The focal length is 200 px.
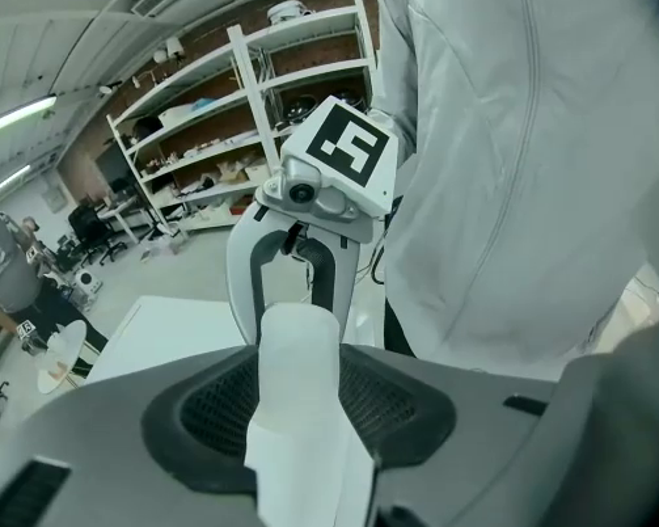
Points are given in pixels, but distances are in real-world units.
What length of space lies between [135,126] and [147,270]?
6.776 ft

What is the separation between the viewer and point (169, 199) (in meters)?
2.238

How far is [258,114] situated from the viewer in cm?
152.3

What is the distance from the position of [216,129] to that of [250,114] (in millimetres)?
564

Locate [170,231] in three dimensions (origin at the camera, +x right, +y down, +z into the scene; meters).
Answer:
(-2.265, -0.439, 2.307)

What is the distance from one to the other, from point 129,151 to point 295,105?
236.7 centimetres

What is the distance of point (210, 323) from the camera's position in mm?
486

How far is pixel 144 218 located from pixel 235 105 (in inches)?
131.26

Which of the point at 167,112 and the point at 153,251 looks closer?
the point at 167,112

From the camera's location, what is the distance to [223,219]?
8.010 ft

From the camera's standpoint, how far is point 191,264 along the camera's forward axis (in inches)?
86.29

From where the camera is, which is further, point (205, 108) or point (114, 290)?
point (114, 290)

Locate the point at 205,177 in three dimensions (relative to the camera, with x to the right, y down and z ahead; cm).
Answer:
(-165.7, -115.8, 221.9)

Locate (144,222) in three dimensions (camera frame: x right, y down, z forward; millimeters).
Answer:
(-4262, -911, 3408)

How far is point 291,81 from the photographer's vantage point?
162.7 centimetres

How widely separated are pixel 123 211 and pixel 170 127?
10.877 feet

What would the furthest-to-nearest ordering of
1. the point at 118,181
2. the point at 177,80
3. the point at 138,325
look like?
the point at 118,181 → the point at 177,80 → the point at 138,325

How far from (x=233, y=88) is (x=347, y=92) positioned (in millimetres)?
1512

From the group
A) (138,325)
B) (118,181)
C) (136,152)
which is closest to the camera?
(138,325)

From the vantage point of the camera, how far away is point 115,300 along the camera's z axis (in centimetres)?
180.7

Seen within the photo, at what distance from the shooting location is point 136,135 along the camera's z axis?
1565 mm

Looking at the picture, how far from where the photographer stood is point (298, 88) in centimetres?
179.0
